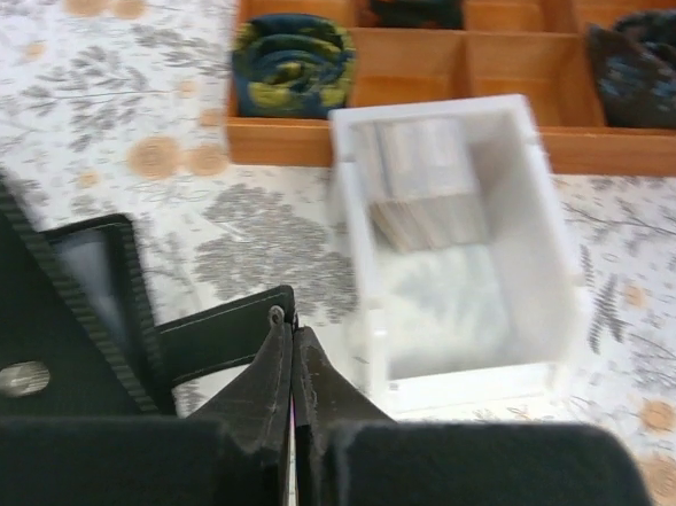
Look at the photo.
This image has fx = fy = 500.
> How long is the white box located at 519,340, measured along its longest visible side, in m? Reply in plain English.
Roughly 0.177 m.
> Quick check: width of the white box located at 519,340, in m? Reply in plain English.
Best guess: 0.119 m.
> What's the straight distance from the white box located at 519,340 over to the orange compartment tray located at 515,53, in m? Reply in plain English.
Close to 0.219 m.
